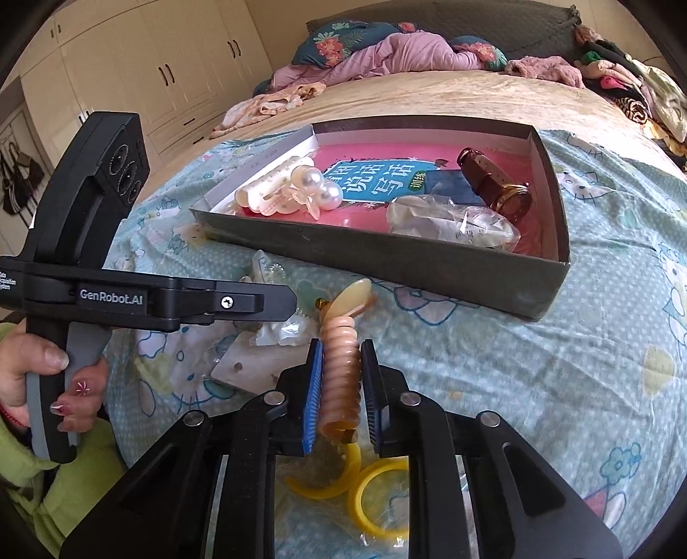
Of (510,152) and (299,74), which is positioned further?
(299,74)

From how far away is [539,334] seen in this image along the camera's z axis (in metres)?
0.101

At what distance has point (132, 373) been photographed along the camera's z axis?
16.3 cm

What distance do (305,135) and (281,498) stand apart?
0.394 meters

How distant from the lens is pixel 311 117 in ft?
1.789

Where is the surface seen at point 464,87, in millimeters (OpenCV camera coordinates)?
(342, -540, 524)

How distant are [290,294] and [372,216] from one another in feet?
0.319

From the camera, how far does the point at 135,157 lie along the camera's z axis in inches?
4.36

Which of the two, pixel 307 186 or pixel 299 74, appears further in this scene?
pixel 299 74

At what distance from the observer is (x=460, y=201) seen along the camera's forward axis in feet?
0.511

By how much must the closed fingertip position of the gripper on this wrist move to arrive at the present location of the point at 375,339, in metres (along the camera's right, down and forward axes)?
(0.016, -0.008, 0.001)

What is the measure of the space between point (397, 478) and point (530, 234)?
161 mm

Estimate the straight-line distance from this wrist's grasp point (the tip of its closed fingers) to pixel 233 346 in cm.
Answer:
7.0

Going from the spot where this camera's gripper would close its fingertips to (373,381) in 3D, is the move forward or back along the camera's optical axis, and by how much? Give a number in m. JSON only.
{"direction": "back", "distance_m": 0.041}

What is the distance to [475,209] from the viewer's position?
0.127 m

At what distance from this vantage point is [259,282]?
15.8cm

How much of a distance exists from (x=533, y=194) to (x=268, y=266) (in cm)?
21.6

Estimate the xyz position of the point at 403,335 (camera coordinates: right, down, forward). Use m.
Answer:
(0.031, 0.026, 0.126)

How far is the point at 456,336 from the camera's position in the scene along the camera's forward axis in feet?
0.385

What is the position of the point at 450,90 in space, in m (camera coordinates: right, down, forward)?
(0.286, -0.503, 0.513)

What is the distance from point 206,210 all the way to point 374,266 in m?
0.199

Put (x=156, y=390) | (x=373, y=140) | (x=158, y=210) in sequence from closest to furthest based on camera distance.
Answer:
(x=156, y=390), (x=373, y=140), (x=158, y=210)

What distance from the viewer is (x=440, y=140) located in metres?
0.260

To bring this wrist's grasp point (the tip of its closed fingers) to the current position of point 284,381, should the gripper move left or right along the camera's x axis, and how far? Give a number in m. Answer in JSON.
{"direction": "left", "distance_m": 0.021}

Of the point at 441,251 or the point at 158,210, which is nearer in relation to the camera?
the point at 441,251

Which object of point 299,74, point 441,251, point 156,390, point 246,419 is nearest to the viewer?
point 246,419

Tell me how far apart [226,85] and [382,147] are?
257.3cm
